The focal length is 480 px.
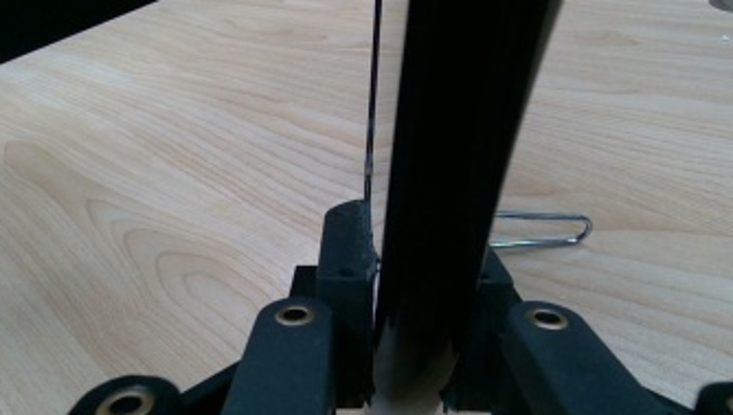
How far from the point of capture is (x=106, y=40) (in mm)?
469

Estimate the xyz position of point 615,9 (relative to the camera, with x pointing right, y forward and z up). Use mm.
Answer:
(178, 351, 142)

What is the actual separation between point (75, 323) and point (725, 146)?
0.947ft

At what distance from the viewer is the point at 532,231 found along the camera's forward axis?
0.628 ft

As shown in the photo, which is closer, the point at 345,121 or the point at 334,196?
the point at 334,196

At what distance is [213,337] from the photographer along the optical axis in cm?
17.2

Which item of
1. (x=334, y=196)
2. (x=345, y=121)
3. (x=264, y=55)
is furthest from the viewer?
(x=264, y=55)

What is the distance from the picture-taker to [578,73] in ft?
0.938

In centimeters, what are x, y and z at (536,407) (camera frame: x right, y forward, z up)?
(2.2, 6.2, -2.6)

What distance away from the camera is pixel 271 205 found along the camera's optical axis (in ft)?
0.748

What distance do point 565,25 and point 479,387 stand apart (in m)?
0.329

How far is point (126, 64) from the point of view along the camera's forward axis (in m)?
0.410

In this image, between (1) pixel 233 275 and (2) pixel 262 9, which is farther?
(2) pixel 262 9

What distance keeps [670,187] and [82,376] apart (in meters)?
0.241

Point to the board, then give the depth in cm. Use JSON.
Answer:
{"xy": [466, 97], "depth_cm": 5.3}

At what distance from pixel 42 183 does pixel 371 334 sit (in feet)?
0.903

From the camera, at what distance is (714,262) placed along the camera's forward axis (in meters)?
0.169

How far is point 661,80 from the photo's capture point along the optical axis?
0.268 metres
